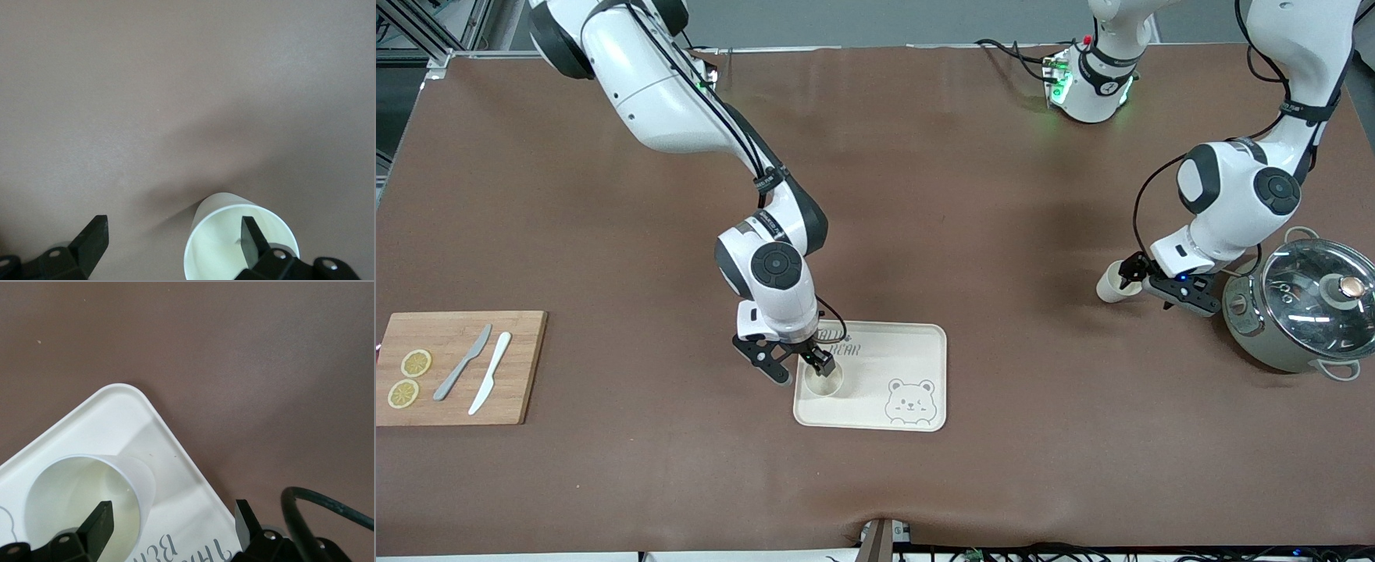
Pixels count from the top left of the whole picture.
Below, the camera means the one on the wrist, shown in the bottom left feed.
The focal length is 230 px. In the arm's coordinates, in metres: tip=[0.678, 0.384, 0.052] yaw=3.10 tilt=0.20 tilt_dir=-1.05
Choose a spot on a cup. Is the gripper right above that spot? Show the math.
Cup: pixel (88, 503)
Where the gripper would land: (182, 488)
Error right in the image ≈ -0.079 m
Error up in the image ≈ -0.008 m
Image right, in the arm's axes = (cos(yaw), sin(yaw)) = (cos(3.10), sin(3.10)) = (-0.999, 0.042)
Image up, in the arm's axes = (-sin(yaw), cos(yaw)) = (-0.042, -0.999)
Move = error right * image right + error up * image up = -0.079 * (-0.999, 0.042) + (-0.008) * (-0.042, -0.999) = (0.079, 0.005) m
New position = tip + move = (0.678, 0.384) + (0.079, 0.005) = (0.757, 0.389) m
Length of the move = sqrt(0.079^2 + 0.005^2) = 0.079 m
Lined up (within 0.02 m)? 0.079 >= 0.02, so no
